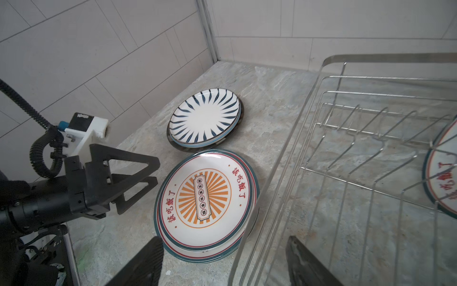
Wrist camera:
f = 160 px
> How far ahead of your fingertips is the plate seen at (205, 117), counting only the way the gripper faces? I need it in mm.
~373 mm.
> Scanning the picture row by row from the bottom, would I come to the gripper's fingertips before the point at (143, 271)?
No.
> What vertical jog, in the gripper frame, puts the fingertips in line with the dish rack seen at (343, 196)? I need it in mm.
87 mm down.
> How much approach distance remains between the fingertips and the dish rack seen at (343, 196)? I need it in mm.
~141 mm.
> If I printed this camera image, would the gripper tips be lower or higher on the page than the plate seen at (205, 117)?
Lower.
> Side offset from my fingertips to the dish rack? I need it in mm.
205 mm right.
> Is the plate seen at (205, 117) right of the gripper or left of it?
Left.
